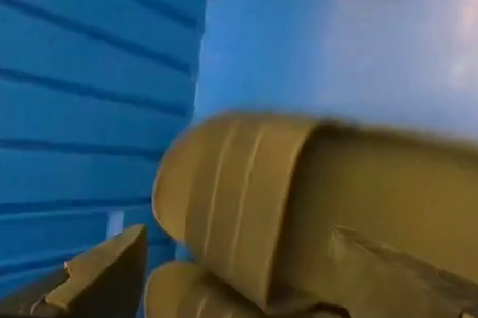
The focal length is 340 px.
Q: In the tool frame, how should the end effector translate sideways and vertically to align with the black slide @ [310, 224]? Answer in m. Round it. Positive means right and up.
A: [0.04, -0.02]
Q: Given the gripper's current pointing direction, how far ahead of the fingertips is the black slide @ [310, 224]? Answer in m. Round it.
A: 0.05
